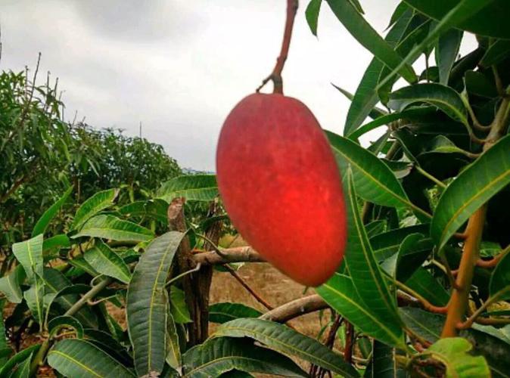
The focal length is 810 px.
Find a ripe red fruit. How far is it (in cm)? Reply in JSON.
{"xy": [283, 186], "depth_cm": 49.6}
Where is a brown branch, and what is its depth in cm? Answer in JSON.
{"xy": [228, 256], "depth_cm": 92.9}
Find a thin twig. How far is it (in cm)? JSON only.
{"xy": [248, 288], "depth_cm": 106.6}
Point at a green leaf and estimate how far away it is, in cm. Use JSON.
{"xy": [367, 265], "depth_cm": 64.6}
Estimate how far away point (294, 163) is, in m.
0.500
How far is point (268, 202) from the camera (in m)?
0.496
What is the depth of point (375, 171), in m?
0.725
